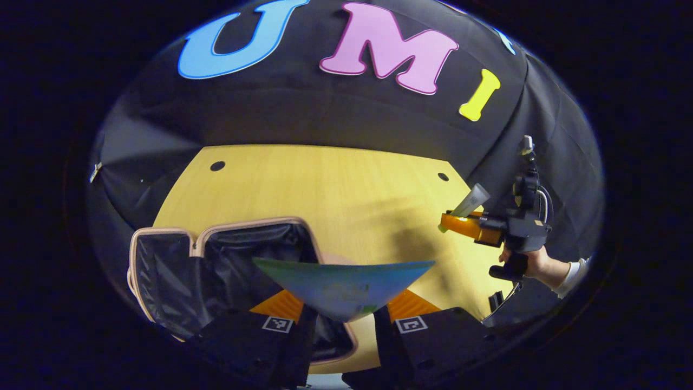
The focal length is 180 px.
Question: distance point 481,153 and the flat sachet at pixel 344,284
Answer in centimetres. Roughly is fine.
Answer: Approximately 97 centimetres.

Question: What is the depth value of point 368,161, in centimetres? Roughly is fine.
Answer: The camera is 62 centimetres from point 368,161.

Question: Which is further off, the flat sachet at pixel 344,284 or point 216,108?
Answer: Point 216,108, I'd say.

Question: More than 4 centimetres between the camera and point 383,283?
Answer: Yes.

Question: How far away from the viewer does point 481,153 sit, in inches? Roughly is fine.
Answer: I'd estimate 26 inches.

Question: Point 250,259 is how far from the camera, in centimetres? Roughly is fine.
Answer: Around 30 centimetres.

